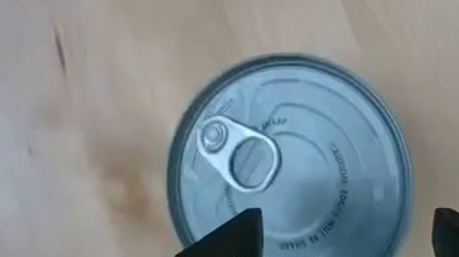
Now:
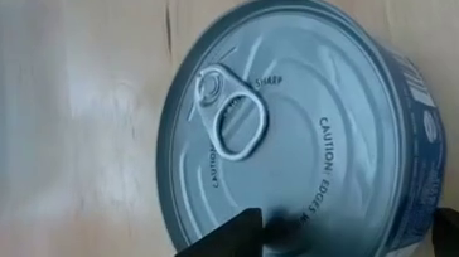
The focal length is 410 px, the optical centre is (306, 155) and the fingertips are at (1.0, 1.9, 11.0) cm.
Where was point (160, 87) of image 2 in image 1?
[57, 108]
